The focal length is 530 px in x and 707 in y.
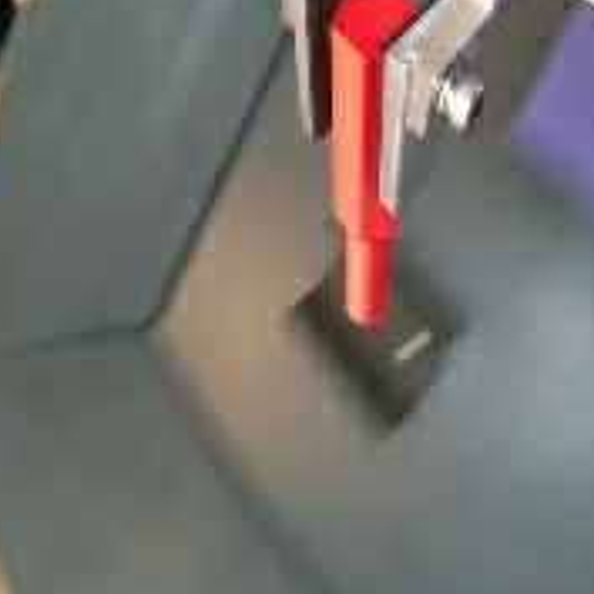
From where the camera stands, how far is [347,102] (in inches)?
5.21

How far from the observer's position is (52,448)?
1.806 feet

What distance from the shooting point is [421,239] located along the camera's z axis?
438 millimetres

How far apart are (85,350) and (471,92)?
569 mm

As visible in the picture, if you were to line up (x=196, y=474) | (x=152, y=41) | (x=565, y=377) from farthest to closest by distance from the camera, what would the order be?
(x=196, y=474) → (x=152, y=41) → (x=565, y=377)

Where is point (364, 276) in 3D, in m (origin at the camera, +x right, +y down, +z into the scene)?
(0.023, -0.005, 0.180)

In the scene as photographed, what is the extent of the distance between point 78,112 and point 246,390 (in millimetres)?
261

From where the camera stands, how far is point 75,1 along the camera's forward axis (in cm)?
47.9

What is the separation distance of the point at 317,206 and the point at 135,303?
0.754 feet

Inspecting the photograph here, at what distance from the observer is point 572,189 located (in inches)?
14.73

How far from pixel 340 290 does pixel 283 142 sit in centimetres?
12.7

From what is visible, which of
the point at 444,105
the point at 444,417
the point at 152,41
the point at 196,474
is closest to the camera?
the point at 444,105

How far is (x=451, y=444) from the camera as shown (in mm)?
427

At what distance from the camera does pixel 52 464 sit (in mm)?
543

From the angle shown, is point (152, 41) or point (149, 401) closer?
point (152, 41)

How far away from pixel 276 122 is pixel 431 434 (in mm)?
265

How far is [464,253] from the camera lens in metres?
0.419

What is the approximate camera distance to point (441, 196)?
0.428 m

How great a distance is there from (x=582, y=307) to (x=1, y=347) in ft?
1.893

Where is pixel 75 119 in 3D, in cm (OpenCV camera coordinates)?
(-21.4, -13.0, 51.6)

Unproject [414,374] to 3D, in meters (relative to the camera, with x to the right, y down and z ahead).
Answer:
(0.099, 0.048, 0.436)

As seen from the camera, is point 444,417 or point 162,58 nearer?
point 444,417

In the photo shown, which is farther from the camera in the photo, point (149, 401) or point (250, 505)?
point (149, 401)
